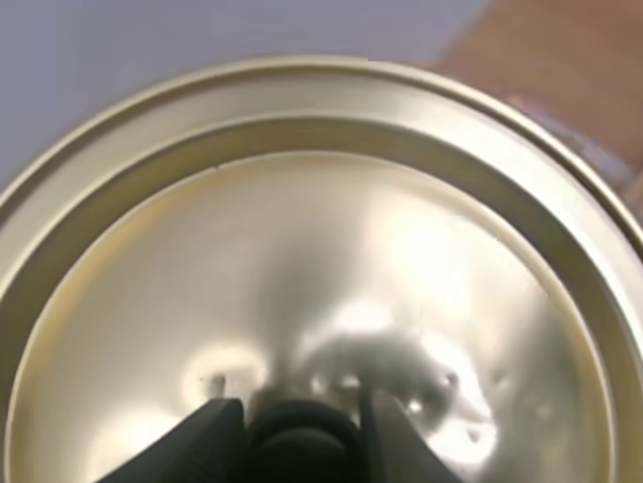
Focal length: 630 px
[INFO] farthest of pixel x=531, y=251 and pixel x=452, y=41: pixel x=452, y=41
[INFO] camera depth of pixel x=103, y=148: 149 mm
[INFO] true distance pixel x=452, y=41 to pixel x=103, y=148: 312 mm
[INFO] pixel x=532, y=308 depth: 143 mm
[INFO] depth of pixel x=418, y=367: 143 mm
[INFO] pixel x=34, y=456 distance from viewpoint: 148 mm
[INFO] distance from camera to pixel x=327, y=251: 148 mm
